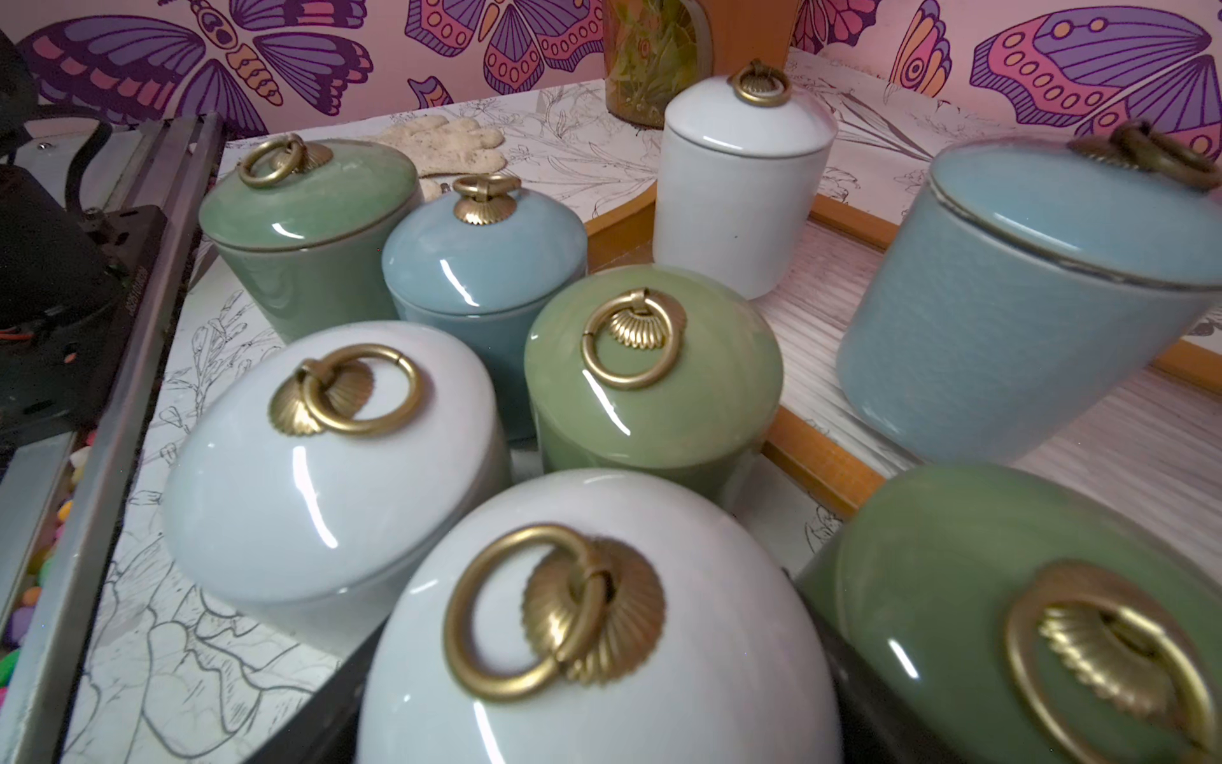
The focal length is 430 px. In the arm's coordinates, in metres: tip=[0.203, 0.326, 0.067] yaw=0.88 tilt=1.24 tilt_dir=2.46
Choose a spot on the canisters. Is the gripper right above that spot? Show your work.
Canisters: pixel (653, 397)
Where the gripper would land: (603, 620)
Gap right in the image ≈ 0.012 m
Gap up in the image ≈ 0.039 m
Image right, in the arm's axes = (cos(yaw), sin(yaw)) = (cos(0.88), sin(0.88)) = (0.637, 0.771)
Image up, in the arm's axes = (-sin(yaw), cos(yaw)) = (-0.771, 0.637)
Move = gap right * image right + gap up * image up = 0.012 * (0.637, 0.771) + 0.039 * (-0.771, 0.637) = (-0.022, 0.034) m
Goal = tip + move = (0.203, 0.326) + (-0.022, 0.034) = (0.181, 0.360) m
Length of the move = sqrt((-0.022)^2 + 0.034^2) = 0.040 m
Lined up (within 0.02 m)? 0.040 >= 0.02, so no
